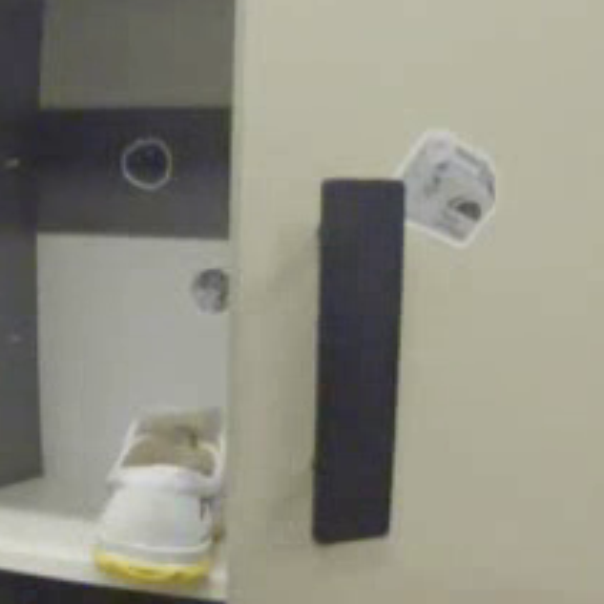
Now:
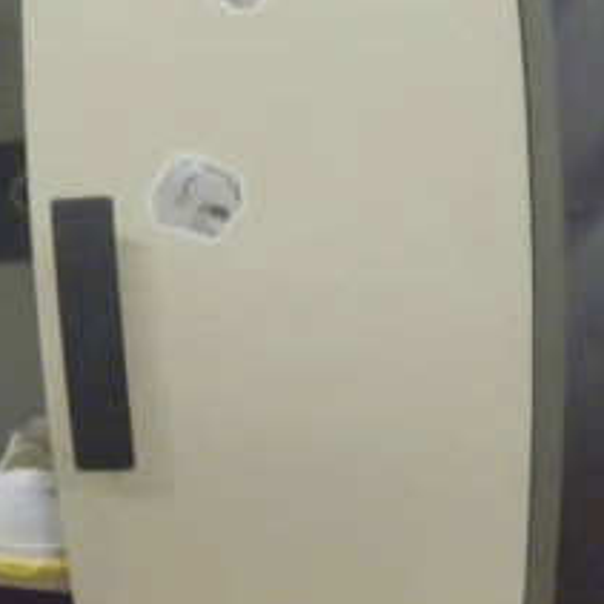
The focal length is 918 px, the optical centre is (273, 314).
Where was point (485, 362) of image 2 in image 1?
out of view
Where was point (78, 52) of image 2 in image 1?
[299, 22]
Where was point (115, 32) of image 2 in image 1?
[342, 4]
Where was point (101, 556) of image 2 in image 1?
[260, 572]
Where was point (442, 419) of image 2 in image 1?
out of view
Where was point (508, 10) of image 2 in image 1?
out of view
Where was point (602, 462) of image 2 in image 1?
out of view
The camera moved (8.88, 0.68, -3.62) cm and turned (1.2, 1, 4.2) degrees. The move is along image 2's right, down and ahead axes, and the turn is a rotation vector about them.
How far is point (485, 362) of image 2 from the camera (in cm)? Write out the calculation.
Same point in image 1: out of view, so can't triangulate
Estimated depth ≈ 45.9 cm
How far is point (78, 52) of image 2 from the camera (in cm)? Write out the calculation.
Same point in image 1: (299, 22)
Lens distortion: too large to triangulate
Estimated depth ≈ 42.3 cm
